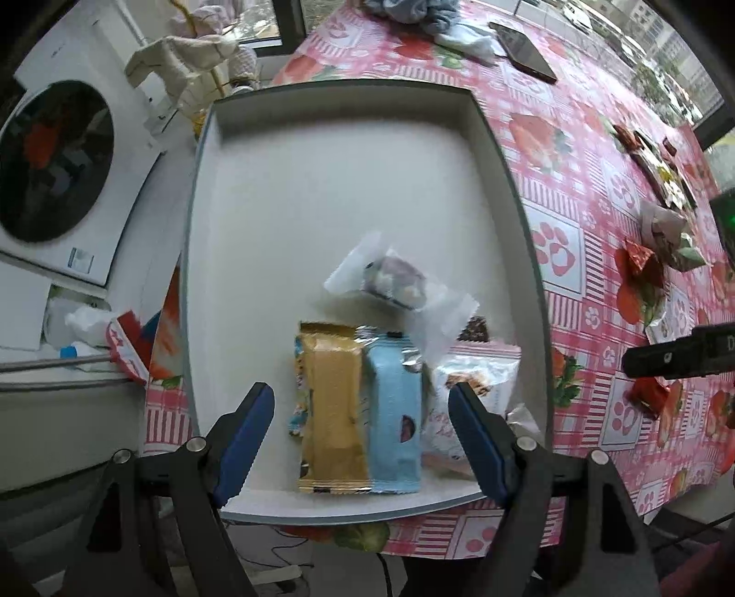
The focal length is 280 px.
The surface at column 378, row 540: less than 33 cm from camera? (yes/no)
Yes
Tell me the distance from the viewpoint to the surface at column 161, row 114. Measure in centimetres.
Approximately 84.0 cm.
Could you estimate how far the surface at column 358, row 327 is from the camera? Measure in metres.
Depth: 0.151 m.
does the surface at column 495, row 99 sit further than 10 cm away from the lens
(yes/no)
Yes
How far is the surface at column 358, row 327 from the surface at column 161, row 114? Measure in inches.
Roughly 59.7 in.
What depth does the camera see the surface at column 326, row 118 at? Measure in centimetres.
It's about 19.2 cm away.
